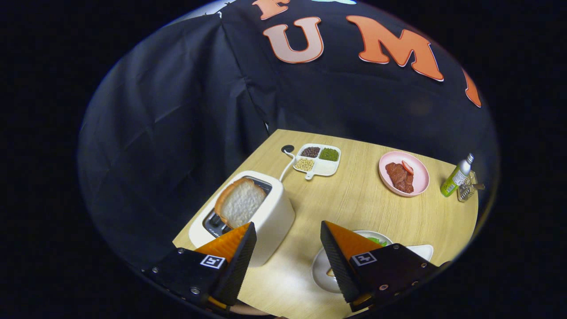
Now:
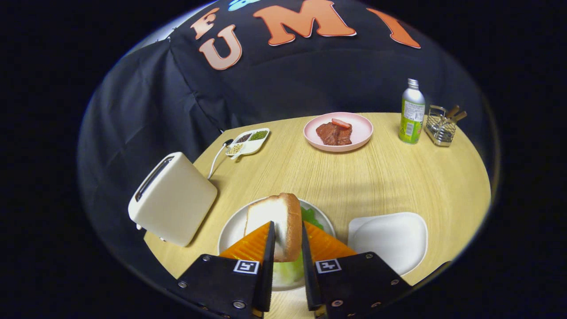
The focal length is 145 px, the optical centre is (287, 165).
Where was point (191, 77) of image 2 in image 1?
[244, 60]
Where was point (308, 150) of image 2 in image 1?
[380, 187]
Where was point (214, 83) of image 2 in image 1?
[269, 71]
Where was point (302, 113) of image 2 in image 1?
[363, 135]
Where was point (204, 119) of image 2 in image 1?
[251, 108]
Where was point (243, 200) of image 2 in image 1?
hidden
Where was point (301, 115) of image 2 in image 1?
[363, 138]
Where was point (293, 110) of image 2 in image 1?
[355, 128]
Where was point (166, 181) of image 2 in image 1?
[269, 218]
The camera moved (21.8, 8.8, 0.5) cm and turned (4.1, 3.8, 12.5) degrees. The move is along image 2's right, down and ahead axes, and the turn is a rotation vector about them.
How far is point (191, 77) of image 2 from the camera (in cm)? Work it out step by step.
Match in image 1: (244, 60)
Lens distortion: too large to triangulate
Depth ≈ 65.3 cm
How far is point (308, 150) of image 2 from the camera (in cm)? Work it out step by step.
Match in image 1: (380, 187)
Lens distortion: too large to triangulate
Depth ≈ 39.0 cm
